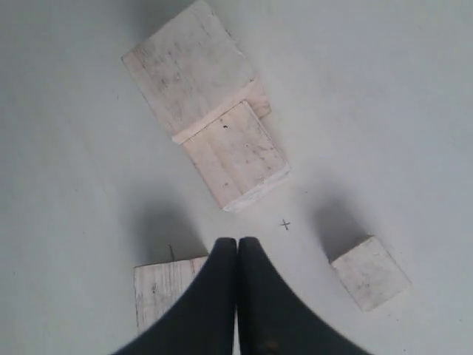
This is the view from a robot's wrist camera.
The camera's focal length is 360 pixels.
Question: gripper aperture needed for the smallest cube at (368, 273), in inches? Reply in plain English.
Answer: 1.4 in or so.

Question: camera to the smallest cube at (368, 273) distance pls
Give it in inches. Reply in plain English.
Answer: Maybe 9.9 in.

